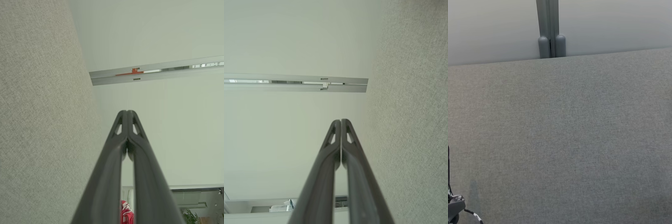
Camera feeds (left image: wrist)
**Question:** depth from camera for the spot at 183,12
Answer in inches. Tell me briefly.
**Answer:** Depth: 21.7 in.

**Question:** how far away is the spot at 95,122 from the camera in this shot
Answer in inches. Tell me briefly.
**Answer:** Looks like 16.8 in.

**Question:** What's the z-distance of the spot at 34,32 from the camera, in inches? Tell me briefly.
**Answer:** Depth: 8.4 in.

